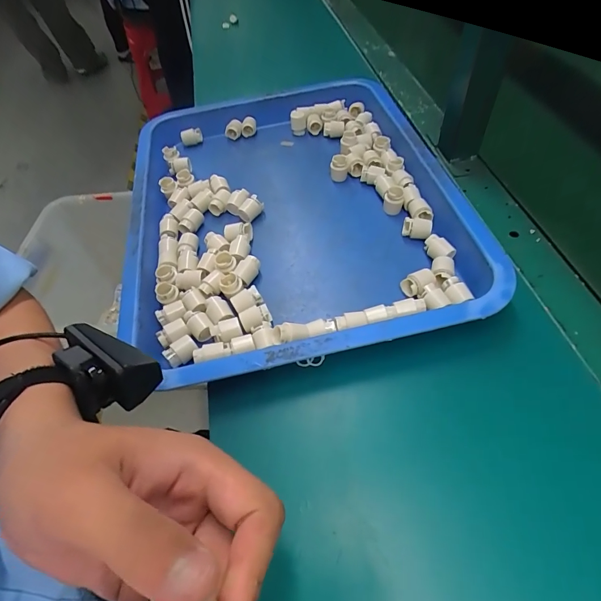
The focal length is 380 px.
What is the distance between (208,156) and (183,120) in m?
0.06

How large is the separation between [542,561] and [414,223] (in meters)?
0.29

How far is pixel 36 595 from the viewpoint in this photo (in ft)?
0.73

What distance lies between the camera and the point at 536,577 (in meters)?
0.24

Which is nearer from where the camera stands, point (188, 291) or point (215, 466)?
point (215, 466)

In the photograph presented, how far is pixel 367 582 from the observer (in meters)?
0.24

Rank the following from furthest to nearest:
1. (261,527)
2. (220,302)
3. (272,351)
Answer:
(220,302)
(272,351)
(261,527)

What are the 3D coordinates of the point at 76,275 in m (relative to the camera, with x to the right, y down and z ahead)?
(-0.740, -0.083, 1.268)

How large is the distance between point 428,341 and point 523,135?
38.6cm

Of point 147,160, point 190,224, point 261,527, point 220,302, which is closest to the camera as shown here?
point 261,527

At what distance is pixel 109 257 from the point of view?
1.23 metres

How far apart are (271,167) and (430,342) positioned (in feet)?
1.16

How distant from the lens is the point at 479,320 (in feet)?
0.99

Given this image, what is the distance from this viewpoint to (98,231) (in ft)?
3.87

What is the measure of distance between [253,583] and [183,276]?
0.962 ft

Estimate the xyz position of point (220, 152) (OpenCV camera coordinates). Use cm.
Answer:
(-11.9, -22.0, 57.0)

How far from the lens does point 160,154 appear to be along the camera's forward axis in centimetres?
52.0

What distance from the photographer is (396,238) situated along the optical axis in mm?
408

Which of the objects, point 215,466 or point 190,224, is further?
point 190,224

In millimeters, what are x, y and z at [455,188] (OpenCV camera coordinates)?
(171, -124, 423)

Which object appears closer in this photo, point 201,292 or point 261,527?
point 261,527

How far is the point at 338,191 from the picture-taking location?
471mm

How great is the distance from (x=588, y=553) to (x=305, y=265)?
306 millimetres
